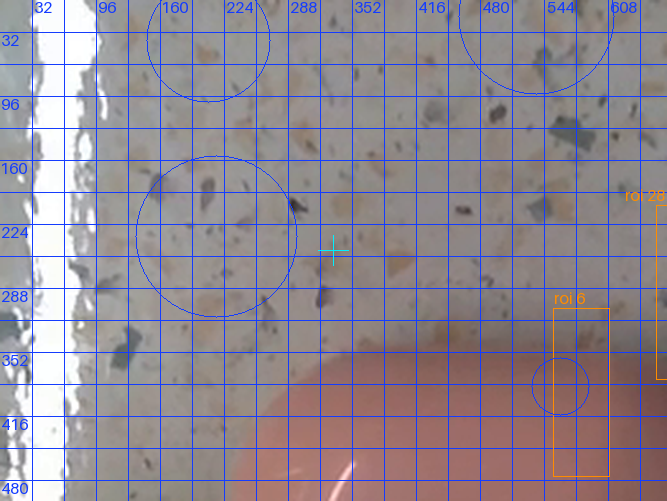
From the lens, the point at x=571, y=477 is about 7.0 cm away.
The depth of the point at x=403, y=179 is 9.1 cm.
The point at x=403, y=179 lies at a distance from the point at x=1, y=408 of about 4.3 cm.
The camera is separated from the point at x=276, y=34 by 9.2 cm.
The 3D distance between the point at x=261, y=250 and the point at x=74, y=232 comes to 1.7 cm.
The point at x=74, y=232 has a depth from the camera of 9.5 cm.
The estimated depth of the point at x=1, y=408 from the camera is 9.6 cm.
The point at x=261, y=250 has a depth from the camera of 9.3 cm.
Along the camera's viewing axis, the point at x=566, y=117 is 8.9 cm out.
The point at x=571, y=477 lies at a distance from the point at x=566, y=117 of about 3.4 cm.
